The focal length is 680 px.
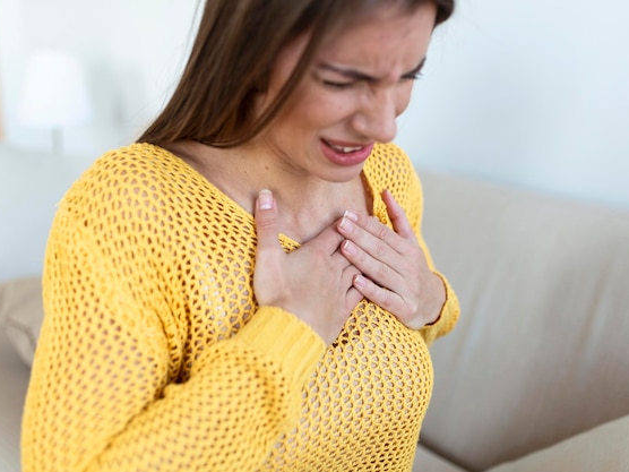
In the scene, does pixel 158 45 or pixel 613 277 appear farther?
pixel 158 45

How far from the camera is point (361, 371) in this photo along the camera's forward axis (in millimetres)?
818

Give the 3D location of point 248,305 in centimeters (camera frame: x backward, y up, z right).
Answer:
(-77, -8, -7)

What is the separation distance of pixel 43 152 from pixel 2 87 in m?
1.42

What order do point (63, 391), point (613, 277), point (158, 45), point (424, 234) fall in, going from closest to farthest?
1. point (63, 391)
2. point (613, 277)
3. point (424, 234)
4. point (158, 45)

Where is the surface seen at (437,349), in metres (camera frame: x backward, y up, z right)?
(-1.44, -0.24, 0.26)

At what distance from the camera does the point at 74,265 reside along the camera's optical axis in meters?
0.70

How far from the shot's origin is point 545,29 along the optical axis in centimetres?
142

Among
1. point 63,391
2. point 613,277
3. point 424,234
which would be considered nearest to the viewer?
point 63,391

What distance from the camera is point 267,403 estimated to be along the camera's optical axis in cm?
71

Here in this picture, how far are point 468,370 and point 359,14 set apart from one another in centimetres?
90

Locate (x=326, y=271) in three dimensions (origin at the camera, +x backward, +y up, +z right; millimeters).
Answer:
(-816, -42, 14)

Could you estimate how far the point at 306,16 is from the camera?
2.17 ft

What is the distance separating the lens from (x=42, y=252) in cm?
186

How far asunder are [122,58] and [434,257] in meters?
1.71

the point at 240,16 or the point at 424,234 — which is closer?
the point at 240,16

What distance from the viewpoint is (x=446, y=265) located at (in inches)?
57.9

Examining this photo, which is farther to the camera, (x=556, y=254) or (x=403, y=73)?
(x=556, y=254)

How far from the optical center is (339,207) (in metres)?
0.94

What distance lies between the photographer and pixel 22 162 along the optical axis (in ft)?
6.10

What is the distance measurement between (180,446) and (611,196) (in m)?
1.09

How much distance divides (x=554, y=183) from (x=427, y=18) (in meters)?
0.87

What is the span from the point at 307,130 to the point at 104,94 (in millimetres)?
2255
